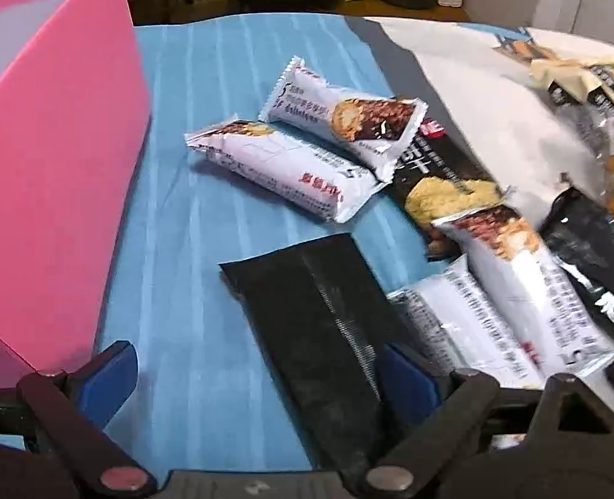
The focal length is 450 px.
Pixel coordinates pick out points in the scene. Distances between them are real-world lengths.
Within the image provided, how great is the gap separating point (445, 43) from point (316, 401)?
0.34 meters

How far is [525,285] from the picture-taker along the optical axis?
0.18 metres

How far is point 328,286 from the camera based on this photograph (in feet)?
0.63

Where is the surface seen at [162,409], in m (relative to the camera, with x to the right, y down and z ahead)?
(-0.056, 0.063, 0.164)

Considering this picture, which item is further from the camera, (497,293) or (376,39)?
(376,39)

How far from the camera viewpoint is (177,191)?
0.794ft

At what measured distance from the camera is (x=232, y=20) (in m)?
0.38

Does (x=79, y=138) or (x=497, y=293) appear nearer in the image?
(x=79, y=138)

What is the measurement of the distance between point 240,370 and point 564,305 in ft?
0.46

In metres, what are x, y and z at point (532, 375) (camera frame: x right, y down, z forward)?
(0.088, 0.048, 0.154)

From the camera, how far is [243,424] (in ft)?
0.53

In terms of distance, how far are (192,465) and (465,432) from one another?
0.11 meters

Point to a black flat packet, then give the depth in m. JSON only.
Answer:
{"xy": [309, 304], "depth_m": 0.186}

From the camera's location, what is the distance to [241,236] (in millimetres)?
222

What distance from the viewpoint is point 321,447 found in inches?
5.89

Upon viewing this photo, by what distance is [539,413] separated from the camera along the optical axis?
0.262 feet

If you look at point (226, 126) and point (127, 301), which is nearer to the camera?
point (127, 301)

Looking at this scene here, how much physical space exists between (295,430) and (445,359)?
0.06 m
